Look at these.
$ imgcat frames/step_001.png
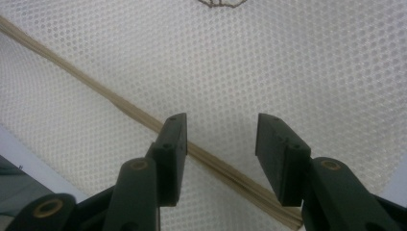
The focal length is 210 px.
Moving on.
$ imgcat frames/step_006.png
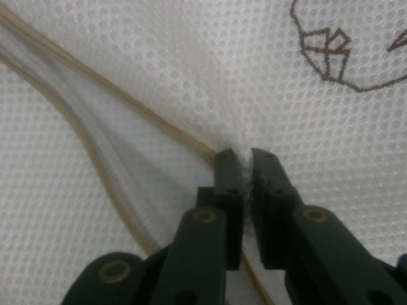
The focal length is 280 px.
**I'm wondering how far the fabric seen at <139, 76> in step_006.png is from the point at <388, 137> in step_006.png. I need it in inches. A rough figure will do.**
approx. 3 inches

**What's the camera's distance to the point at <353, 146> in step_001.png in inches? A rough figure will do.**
approx. 5 inches

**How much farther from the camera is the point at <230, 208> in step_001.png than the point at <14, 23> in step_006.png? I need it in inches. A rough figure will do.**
2 inches

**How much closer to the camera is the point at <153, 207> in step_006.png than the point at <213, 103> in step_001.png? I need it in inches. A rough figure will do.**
2 inches

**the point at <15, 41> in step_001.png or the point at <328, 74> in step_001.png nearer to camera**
the point at <328, 74> in step_001.png

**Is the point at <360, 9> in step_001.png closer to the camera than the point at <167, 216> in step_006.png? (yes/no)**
no

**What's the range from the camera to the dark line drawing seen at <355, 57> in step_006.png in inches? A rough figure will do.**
approx. 4 inches

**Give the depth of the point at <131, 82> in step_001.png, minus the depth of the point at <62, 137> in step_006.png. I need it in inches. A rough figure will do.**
2 inches

